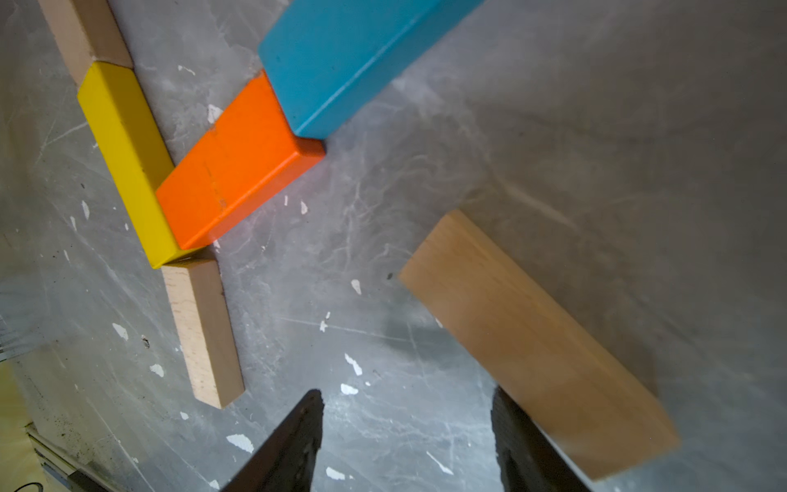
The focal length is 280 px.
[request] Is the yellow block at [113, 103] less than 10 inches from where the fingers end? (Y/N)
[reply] Y
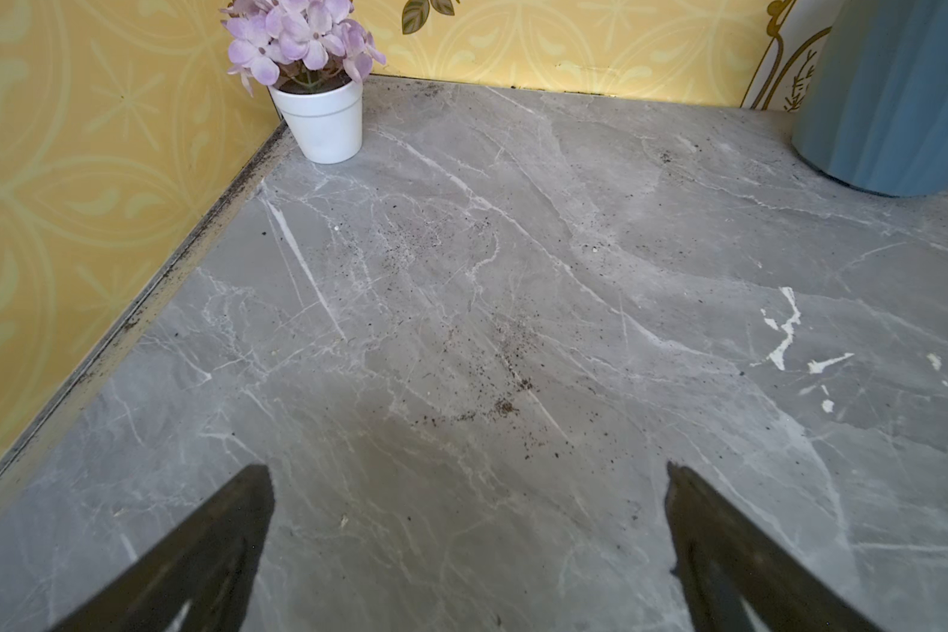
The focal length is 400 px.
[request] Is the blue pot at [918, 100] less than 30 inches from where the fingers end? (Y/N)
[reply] Y
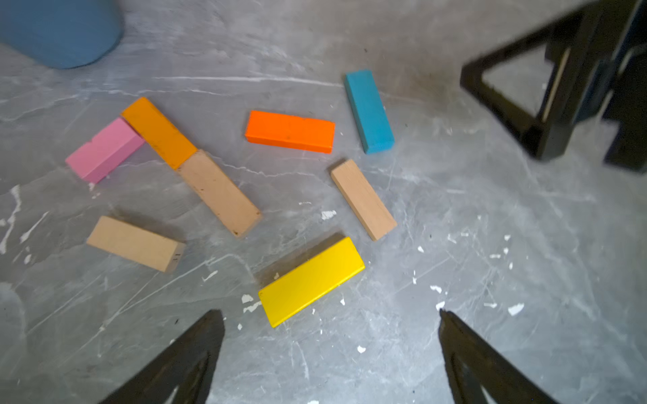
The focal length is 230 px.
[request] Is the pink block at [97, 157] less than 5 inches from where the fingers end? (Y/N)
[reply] N
